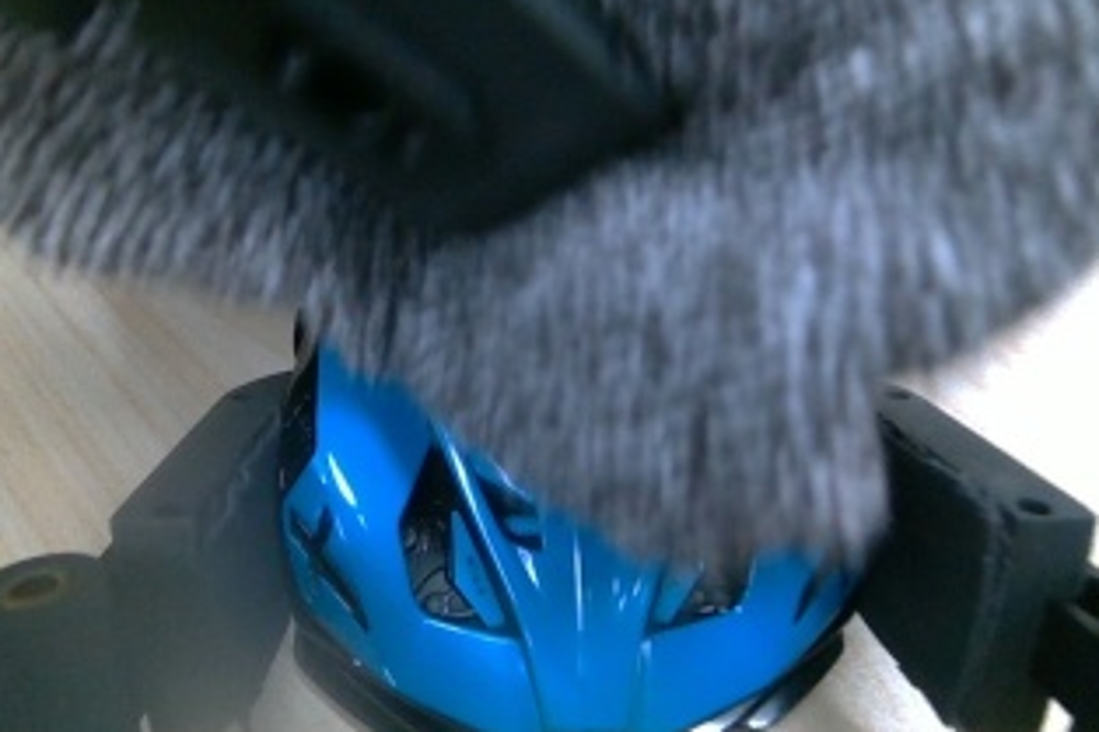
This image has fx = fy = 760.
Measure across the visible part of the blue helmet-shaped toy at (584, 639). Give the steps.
Actual span ≈ 5.3 cm
Opposite edges: (283, 509), (771, 720)
Span in pixels = √((771 - 283)² + (720 - 509)²) = 532 px
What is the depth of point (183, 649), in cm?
6.6
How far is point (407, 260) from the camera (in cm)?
6.8
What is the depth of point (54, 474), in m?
0.111
